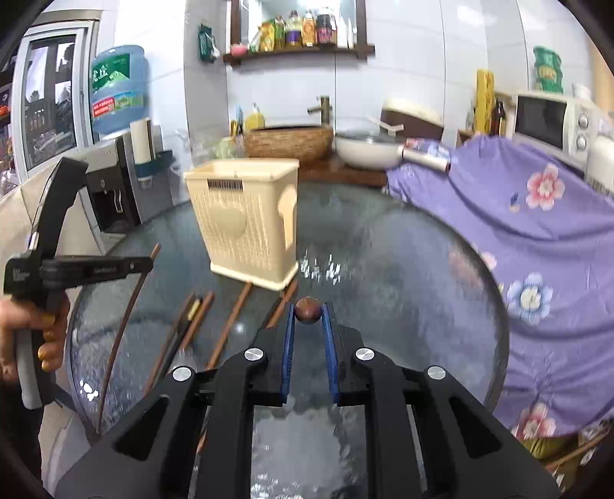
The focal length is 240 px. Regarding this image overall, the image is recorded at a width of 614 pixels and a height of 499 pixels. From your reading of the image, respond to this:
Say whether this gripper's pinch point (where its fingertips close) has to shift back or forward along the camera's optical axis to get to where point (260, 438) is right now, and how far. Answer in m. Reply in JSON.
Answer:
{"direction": "forward", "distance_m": 0.023}

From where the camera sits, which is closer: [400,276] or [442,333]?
[442,333]

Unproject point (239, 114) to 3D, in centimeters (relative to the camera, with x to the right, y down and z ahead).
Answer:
(-36.0, -71.6, 109.2)

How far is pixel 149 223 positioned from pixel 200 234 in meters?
0.195

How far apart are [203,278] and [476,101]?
149.4 cm

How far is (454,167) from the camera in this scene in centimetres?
65.4

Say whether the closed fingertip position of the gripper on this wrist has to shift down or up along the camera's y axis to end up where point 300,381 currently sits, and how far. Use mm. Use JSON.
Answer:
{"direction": "down", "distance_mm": 94}

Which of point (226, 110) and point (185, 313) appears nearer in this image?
point (185, 313)

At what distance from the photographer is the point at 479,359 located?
0.645 feet

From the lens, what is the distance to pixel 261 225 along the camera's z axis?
265 mm

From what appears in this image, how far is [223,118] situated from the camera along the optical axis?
3.546 feet

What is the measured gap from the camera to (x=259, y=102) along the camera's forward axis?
1072 mm

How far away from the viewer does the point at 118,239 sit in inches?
32.03

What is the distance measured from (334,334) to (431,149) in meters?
0.839

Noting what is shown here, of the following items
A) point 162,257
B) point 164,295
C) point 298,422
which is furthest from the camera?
point 162,257

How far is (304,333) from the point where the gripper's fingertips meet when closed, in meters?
0.139

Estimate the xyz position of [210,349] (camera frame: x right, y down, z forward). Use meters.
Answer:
(-0.108, 0.114, 0.232)

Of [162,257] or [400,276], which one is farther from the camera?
[162,257]

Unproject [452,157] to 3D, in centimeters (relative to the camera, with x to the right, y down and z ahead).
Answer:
(51.5, -31.7, 67.7)

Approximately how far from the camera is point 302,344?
0.242 meters

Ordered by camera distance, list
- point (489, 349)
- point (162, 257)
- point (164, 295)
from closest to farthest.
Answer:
point (489, 349) → point (164, 295) → point (162, 257)

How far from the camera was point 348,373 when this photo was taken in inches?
2.83

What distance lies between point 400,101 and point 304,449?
3.749 ft

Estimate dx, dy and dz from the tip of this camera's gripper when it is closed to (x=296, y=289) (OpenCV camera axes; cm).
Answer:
(-1.5, 2.1, 18.6)

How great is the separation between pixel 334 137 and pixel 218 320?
79.9 cm

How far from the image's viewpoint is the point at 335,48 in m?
0.806

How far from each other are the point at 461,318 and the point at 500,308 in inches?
3.18
